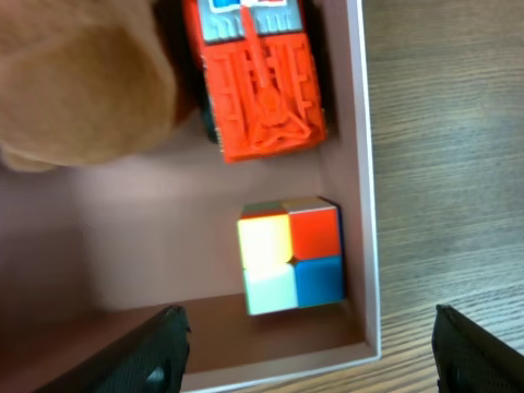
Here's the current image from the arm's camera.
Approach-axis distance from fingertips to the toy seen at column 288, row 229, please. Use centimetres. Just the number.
7.9
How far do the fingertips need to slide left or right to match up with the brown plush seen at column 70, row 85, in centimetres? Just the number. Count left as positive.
8.6
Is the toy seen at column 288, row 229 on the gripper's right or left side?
left
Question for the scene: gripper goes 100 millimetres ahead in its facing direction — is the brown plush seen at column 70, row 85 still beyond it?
no
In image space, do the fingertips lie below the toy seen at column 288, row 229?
yes
